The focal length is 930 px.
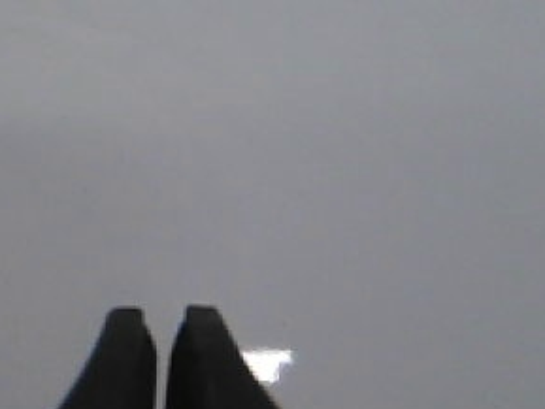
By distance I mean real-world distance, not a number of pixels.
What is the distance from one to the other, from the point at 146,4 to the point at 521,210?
0.083 meters

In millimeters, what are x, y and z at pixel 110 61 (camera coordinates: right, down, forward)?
(-31, -28, 177)

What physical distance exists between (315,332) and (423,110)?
4.8cm

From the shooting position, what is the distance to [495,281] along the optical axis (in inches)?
7.32

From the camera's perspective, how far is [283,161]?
0.181 metres

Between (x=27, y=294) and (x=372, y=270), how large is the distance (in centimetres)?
6.5

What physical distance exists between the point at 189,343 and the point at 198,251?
7.5 cm

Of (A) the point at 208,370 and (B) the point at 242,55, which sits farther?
(B) the point at 242,55

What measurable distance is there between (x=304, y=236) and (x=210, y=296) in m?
0.021

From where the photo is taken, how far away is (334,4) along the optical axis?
0.604 ft

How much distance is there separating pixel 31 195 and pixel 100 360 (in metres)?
0.083

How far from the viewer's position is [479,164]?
0.614ft

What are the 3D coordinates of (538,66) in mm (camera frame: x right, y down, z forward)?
(52, -27, 189)

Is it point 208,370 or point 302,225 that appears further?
point 302,225

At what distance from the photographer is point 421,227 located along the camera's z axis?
0.185 m

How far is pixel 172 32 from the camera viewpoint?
17.9 centimetres

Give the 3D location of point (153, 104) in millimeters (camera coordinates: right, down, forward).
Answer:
(-23, -19, 178)

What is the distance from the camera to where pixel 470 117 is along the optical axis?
0.614ft

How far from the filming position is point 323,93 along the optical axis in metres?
0.183

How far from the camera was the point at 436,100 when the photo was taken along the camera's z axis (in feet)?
0.611
